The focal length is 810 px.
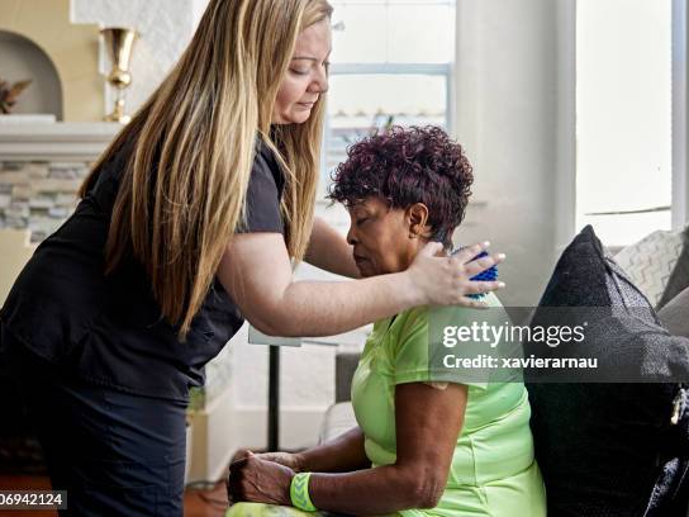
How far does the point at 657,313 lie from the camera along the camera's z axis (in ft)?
2.61

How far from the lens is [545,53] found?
2.27 ft

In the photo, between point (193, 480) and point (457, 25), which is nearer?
point (457, 25)

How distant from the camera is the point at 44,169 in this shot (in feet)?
8.09

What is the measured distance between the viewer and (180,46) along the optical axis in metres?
2.06

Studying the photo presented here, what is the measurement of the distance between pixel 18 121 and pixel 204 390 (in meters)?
1.05

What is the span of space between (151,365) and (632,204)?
48 centimetres

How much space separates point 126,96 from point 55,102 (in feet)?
0.91

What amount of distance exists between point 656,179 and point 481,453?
0.96ft

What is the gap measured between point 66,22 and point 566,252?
2.32 metres

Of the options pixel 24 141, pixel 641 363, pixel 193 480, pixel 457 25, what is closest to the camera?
pixel 641 363

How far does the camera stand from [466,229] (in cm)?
71

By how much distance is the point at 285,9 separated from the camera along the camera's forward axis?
69 cm

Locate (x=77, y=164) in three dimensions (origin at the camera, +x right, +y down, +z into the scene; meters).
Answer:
(-0.81, -0.29, 2.48)

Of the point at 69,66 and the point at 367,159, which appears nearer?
the point at 367,159

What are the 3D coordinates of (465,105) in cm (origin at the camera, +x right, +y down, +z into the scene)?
(11, -14, 72)

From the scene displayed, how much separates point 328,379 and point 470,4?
0.61 metres

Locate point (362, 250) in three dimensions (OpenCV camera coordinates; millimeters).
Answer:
(16, -7, 714)

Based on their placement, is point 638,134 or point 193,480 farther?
point 193,480

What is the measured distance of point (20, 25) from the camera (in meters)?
2.62

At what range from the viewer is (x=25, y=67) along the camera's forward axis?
270cm

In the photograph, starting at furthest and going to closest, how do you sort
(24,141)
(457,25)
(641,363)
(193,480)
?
(24,141) → (193,480) → (457,25) → (641,363)

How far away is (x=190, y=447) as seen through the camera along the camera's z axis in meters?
2.05
